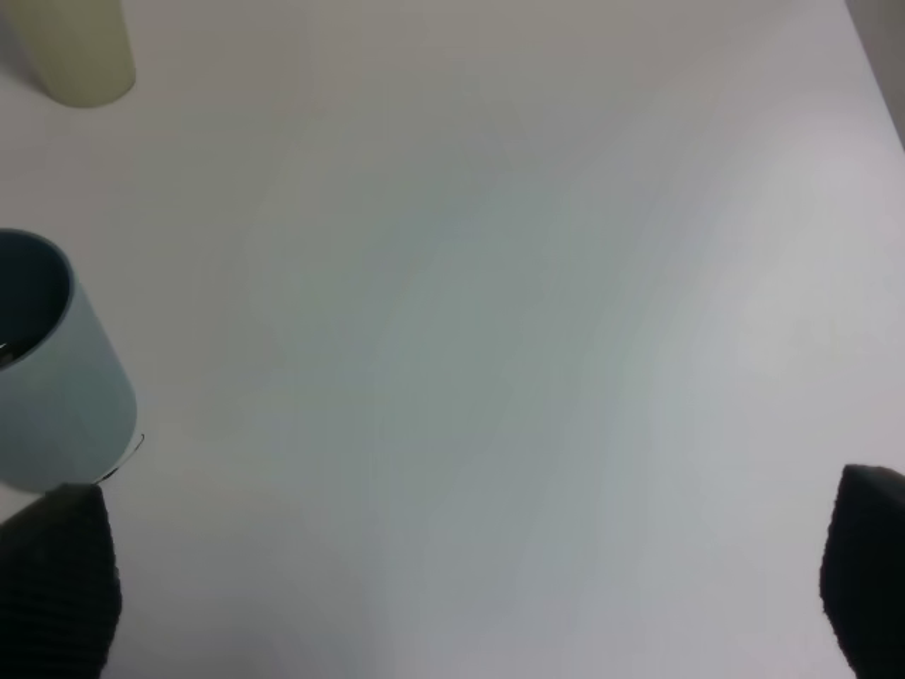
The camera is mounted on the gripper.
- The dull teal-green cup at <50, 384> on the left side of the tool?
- Yes.
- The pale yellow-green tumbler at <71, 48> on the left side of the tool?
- Yes.
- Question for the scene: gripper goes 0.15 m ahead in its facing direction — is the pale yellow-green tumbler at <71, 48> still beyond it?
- Yes.
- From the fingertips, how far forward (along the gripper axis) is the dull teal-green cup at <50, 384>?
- Estimated 5.2 in.
